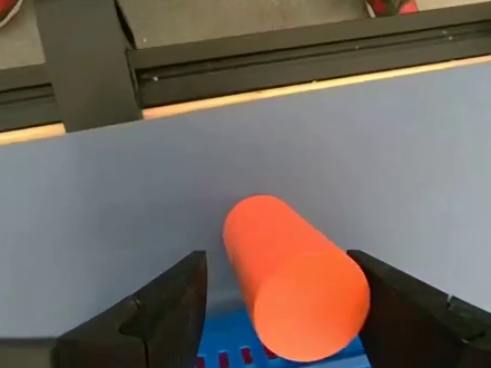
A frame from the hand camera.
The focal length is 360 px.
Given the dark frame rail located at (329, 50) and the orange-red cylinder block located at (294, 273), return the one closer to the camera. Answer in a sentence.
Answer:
Checking the dark frame rail located at (329, 50) against the orange-red cylinder block located at (294, 273), the one with less depth is the orange-red cylinder block.
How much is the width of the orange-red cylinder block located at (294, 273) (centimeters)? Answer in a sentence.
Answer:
A grasp on the orange-red cylinder block located at (294, 273) requires a jaw opening of about 2.6 cm.
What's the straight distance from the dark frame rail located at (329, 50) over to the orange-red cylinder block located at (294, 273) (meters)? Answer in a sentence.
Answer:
Going straight from the dark frame rail located at (329, 50) to the orange-red cylinder block located at (294, 273) covers 0.095 m.
